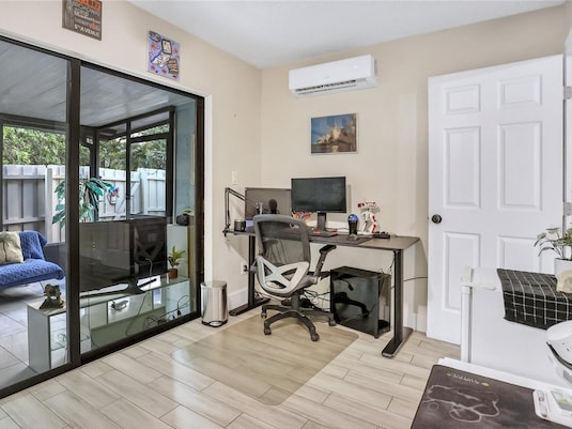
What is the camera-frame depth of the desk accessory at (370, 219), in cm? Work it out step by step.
Edge pixels: (368, 201), (368, 234)
Physical span across the line of sight ~ 28.8 cm
Span in the image = 234 - 201 = 33 px
Focal length ~ 370 px
Distance from the camera = focal length * physical span / span in the image = 370 * 28.8 / 33 = 322.9 cm
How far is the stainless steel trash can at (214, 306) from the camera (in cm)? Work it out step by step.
Edge pixels: (213, 280), (215, 327)
Physical span across the line of sight ~ 40.5 cm
Span in the image = sqrt((215 - 213)**2 + (327 - 280)**2) = 47 px
Distance from the camera = focal length * physical span / span in the image = 370 * 40.5 / 47 = 318.8 cm
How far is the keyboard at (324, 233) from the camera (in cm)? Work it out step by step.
Edge pixels: (310, 233), (338, 234)
Physical span across the line of sight ~ 23.1 cm
Span in the image = sqrt((338 - 310)**2 + (234 - 233)**2) = 28 px
Distance from the camera = focal length * physical span / span in the image = 370 * 23.1 / 28 = 305.2 cm
